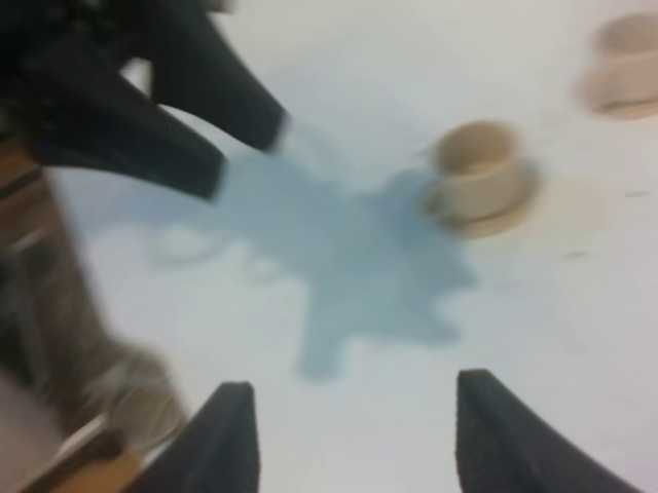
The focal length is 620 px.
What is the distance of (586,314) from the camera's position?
343 millimetres

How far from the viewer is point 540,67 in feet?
1.60

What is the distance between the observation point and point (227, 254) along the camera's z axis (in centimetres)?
44.7

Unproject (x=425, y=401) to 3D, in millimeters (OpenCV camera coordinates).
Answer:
(50, 82, 335)

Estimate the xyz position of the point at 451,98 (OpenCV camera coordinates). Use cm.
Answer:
(9.4, -11.7, 49.2)

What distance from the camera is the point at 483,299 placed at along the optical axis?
366 mm

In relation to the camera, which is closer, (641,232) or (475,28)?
(641,232)

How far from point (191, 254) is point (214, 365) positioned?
10.1cm

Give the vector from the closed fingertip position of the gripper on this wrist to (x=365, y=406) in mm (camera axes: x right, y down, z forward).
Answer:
(16, 57, 223)

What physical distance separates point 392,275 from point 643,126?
0.20 m

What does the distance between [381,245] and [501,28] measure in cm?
24.6

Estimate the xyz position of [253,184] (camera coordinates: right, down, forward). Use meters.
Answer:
(-0.061, -0.049, 0.490)

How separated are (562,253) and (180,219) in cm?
27.8

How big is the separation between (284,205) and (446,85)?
0.17 m

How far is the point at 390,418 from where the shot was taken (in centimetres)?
33.4

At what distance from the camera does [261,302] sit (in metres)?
0.41

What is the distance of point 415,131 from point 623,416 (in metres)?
0.40

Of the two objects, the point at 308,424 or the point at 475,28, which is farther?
the point at 475,28

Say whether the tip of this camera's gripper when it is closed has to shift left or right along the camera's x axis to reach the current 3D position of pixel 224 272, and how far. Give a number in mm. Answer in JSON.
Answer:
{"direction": "left", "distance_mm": 77}

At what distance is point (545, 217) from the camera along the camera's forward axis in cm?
39.2

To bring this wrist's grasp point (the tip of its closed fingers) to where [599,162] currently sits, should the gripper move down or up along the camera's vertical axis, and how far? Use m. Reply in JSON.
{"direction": "up", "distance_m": 0.085}

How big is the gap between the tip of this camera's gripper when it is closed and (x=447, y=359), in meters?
0.24

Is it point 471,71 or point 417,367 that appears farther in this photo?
point 471,71

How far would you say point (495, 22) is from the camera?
1.777 ft

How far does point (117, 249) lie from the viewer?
18.90 inches
